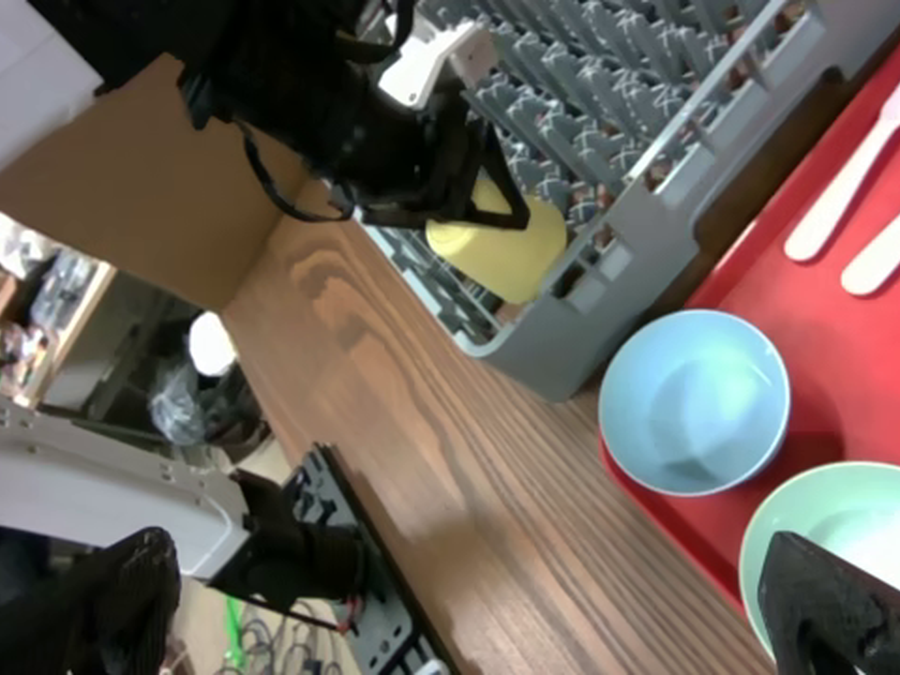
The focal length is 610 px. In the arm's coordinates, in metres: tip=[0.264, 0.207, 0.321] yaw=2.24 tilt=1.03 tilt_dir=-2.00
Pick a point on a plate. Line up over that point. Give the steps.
Plate: at (880, 514)
Where the gripper would land: (826, 606)
Error right in the image ≈ 0.037 m
Error up in the image ≈ 0.046 m
Image right, in the arm's axes = (cos(yaw), sin(yaw)) = (cos(2.24), sin(2.24)) = (-0.620, 0.784)
Image up, in the arm's axes = (-sin(yaw), cos(yaw)) = (-0.784, -0.620)
Move = error right × image right + error up × image up = 0.037 × (-0.620, 0.784) + 0.046 × (-0.784, -0.620) = (-0.059, 0.000) m
Goal = tip + move = (0.264, 0.207) + (-0.059, 0.000) = (0.205, 0.207) m
Distance to move = √((-0.059)² + 0.000²) = 0.059 m
Already lined up (within 0.02 m)? 0.059 ≥ 0.02, so no
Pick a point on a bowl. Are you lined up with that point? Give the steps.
Bowl: at (696, 387)
Where the gripper would land: (826, 606)
Error right in the image ≈ -0.050 m
Error up in the image ≈ 0.139 m
Image right, in the arm's axes = (cos(yaw), sin(yaw)) = (cos(2.24), sin(2.24)) = (-0.620, 0.784)
Image up, in the arm's axes = (-sin(yaw), cos(yaw)) = (-0.784, -0.620)
Move = error right × image right + error up × image up = -0.050 × (-0.620, 0.784) + 0.139 × (-0.784, -0.620) = (-0.078, -0.125) m
Goal = tip + move = (0.264, 0.207) + (-0.078, -0.125) = (0.186, 0.082) m
Distance to move = √((-0.078)² + (-0.125)²) = 0.147 m
Lined up (within 0.02 m)? 0.147 ≥ 0.02, so no
